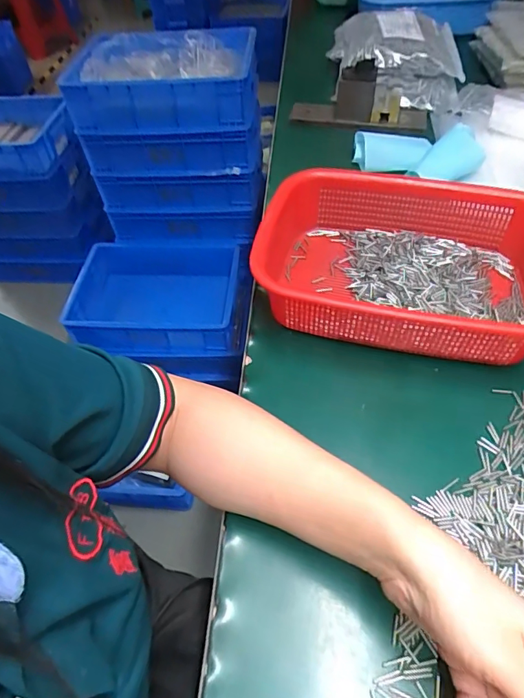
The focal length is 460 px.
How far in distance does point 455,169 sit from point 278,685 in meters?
0.628

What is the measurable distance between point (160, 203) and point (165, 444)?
0.970 m

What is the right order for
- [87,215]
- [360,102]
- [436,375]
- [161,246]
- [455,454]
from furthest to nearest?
1. [87,215]
2. [161,246]
3. [360,102]
4. [436,375]
5. [455,454]

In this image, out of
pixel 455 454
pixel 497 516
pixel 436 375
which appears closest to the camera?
pixel 497 516

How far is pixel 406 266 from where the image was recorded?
499 mm

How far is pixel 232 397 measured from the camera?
1.184ft

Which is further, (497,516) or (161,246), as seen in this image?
(161,246)

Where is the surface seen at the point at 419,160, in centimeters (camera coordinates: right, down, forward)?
(22.1, -26.5, 64.8)

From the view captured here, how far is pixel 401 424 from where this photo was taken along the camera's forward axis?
396 millimetres

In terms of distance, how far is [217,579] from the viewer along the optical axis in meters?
0.329

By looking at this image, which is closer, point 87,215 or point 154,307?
point 154,307

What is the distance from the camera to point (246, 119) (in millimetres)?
1017

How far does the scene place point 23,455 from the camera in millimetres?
234

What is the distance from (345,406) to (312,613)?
0.548 ft

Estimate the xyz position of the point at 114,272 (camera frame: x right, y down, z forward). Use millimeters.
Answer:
(-422, -219, 1318)

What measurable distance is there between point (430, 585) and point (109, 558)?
18.1 centimetres

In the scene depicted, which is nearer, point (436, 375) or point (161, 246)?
point (436, 375)

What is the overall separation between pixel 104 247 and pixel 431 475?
1142 mm

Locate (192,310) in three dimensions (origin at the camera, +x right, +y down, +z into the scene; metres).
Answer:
(-0.204, -0.113, 1.355)

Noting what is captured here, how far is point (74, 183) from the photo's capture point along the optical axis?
145.1 centimetres

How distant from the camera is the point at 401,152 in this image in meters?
0.655

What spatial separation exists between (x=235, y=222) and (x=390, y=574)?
1068mm

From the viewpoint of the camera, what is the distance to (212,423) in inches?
13.23
